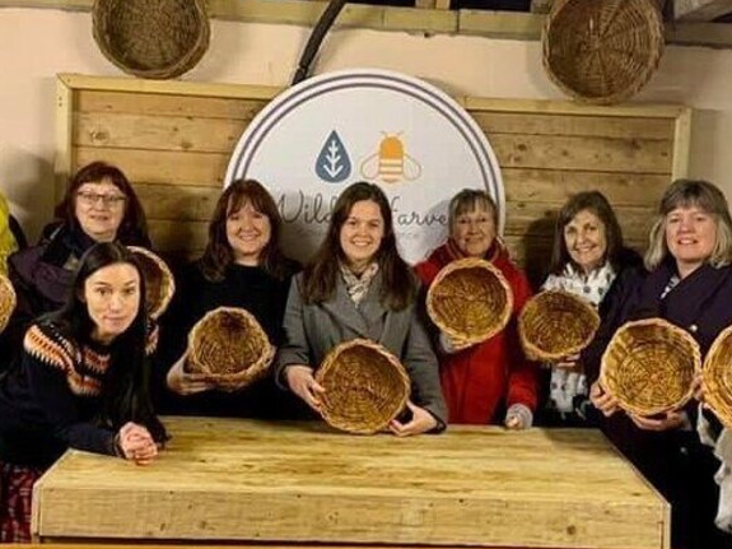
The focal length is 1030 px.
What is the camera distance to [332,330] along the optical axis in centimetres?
312

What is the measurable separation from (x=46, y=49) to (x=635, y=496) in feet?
9.01

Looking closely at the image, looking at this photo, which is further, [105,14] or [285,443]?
[105,14]

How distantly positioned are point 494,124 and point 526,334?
0.96 m

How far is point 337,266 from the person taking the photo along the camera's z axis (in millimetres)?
3146

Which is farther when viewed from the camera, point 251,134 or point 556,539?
point 251,134

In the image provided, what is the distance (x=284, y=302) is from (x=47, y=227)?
2.74ft

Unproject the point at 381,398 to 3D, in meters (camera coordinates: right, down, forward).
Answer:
(0.04, 0.35, 2.98)

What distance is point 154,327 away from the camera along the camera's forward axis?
10.2 ft

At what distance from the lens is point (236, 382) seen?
9.89ft

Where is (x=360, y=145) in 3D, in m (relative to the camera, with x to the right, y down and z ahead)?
(-0.02, -0.48, 3.85)

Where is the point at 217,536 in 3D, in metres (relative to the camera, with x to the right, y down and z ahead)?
(-0.34, 0.61, 2.43)

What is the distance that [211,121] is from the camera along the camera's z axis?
3.90m

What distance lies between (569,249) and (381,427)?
1019mm

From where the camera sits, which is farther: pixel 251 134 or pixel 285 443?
pixel 251 134

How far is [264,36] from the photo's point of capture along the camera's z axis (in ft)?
13.0

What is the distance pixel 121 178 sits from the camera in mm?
3436

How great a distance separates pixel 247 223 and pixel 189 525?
1.22 meters

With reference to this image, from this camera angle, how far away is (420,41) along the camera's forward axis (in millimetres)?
3980

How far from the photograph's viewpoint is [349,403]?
117 inches

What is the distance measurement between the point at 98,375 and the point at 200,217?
4.26 ft
